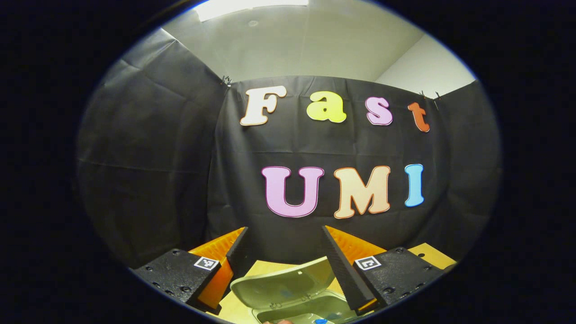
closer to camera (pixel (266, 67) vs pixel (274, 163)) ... Pixel (274, 163)
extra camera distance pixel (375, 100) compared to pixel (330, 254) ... 597 mm
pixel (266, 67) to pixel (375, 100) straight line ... 1742 mm
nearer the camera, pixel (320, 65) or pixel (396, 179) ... Pixel (396, 179)
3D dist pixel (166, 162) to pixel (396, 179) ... 1096 mm
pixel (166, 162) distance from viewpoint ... 398 mm
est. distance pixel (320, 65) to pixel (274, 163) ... 1940 mm
